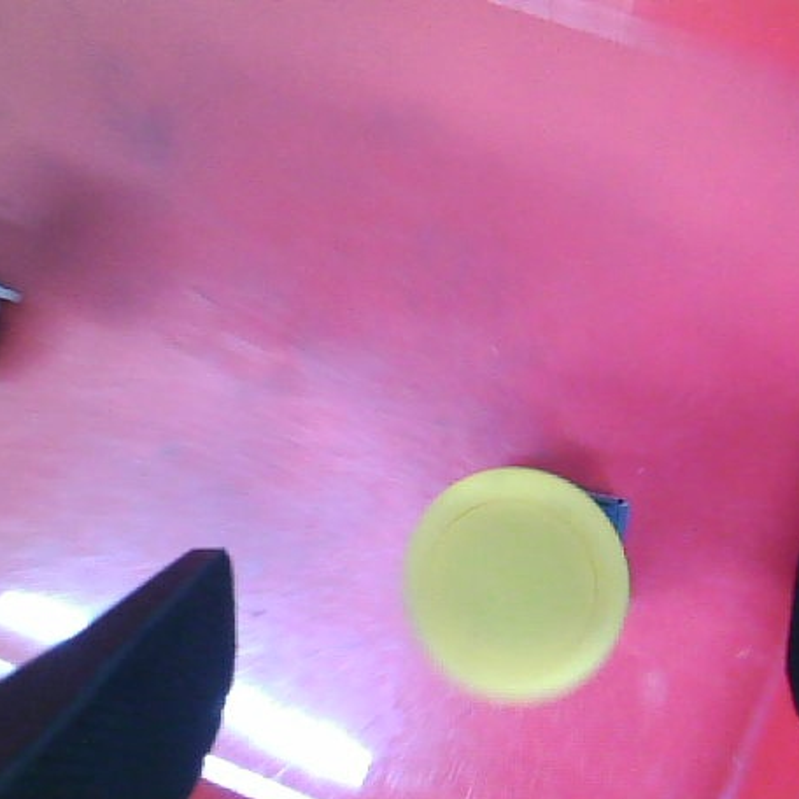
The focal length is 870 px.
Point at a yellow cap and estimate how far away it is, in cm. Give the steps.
Location: (519, 582)
Edges: (516, 466), (516, 701)
Size in pixels = 701 - 466 = 235 px
True size ≈ 4.0 cm
Depth = focal length · true size / size in pixels = 870 · 4.0 / 235 = 14.8 cm
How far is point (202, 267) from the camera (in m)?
0.24
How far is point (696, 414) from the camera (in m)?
0.23
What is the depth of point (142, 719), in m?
0.09
